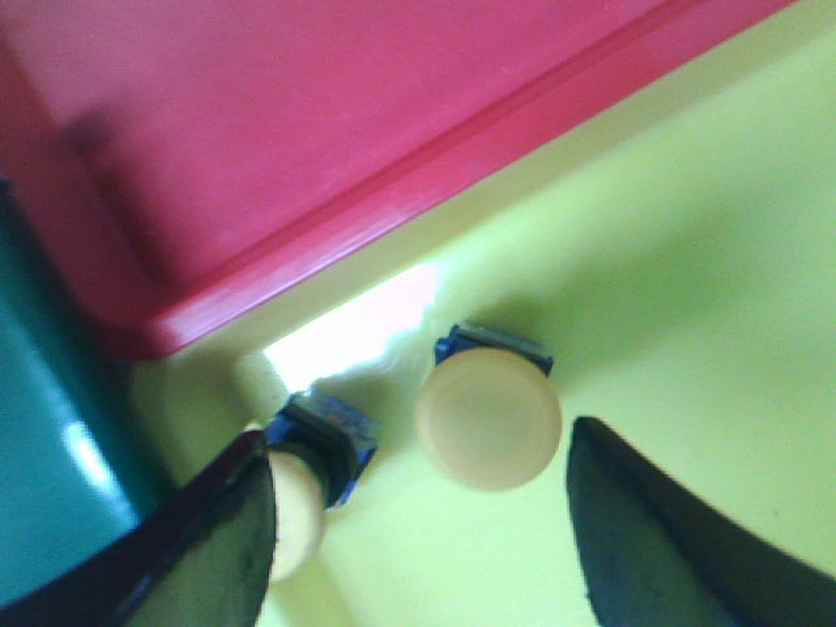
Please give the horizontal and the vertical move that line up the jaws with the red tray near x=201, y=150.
8.6 cm left and 3.7 cm up
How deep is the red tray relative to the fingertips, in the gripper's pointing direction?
15.4 cm
